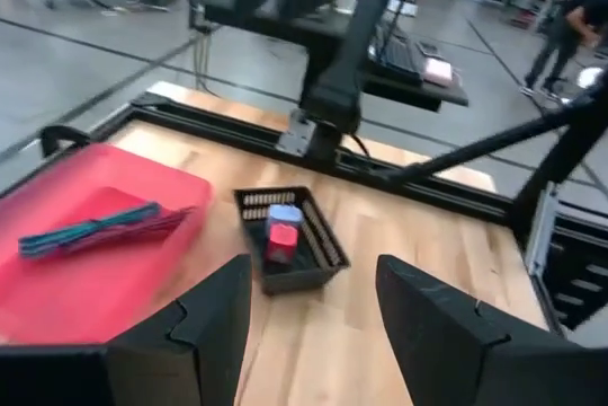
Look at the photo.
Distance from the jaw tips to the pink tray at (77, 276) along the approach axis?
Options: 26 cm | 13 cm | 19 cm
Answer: 26 cm
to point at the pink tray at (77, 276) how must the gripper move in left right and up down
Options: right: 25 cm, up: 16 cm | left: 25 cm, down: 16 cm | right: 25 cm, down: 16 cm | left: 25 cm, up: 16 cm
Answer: left: 25 cm, down: 16 cm
